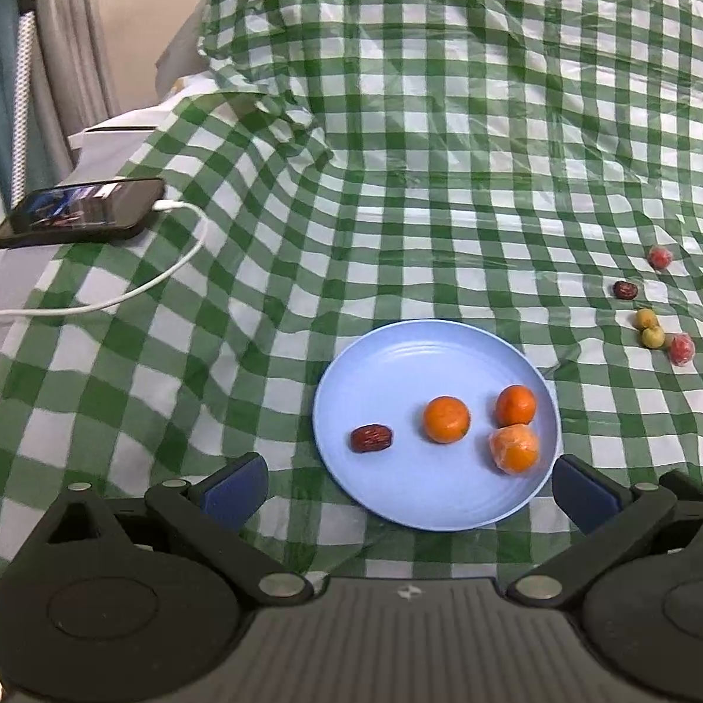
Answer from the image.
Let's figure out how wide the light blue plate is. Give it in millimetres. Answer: ~199 mm.
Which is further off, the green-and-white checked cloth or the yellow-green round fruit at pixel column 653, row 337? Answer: The green-and-white checked cloth.
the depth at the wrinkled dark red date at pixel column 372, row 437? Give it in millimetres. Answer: ~332 mm.
